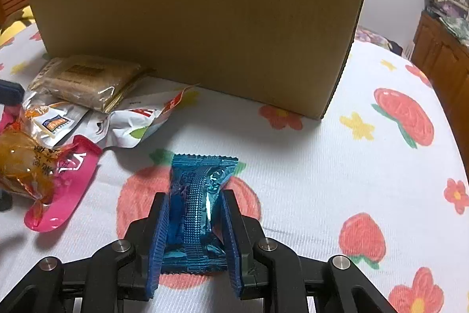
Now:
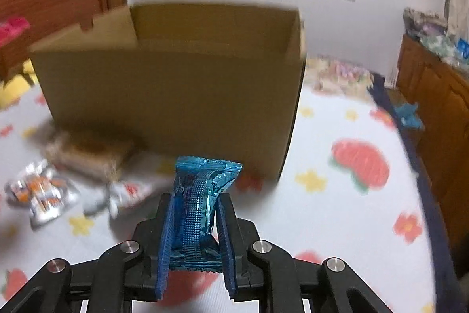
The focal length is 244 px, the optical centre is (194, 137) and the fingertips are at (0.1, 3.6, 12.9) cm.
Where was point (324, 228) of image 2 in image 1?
[375, 184]
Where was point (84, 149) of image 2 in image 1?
[77, 72]
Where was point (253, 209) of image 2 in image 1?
[294, 150]
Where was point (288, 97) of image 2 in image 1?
[346, 16]
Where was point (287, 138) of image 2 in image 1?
[340, 66]
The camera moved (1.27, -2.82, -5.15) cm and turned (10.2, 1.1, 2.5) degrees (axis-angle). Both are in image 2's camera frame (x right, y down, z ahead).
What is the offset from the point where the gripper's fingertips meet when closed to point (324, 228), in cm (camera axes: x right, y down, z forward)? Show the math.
Match in image 1: (375, 184)
Lens distortion: too large to triangulate
Depth ~ 17.5 cm
Right of the camera ~ 11.0 cm
Down from the camera ~ 7.7 cm
From the fingertips = (right, down, depth) - fingertips = (11.0, 7.7, 17.5) - (0.1, 3.6, 12.9) = (10.9, 4.1, 4.6) cm
Would the fingertips close on that exact spot? no
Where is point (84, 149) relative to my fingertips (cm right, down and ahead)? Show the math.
Match in image 1: (77, 72)
Lens distortion: too large to triangulate
Depth ~ 23.9 cm
Right of the camera ~ -11.6 cm
Down from the camera ~ 1.2 cm
From the fingertips = (right, down, depth) - fingertips = (-11.6, 1.2, 23.9) - (0.1, 3.6, 12.9) = (-11.7, -2.4, 11.0) cm
Would the fingertips close on that exact spot? no
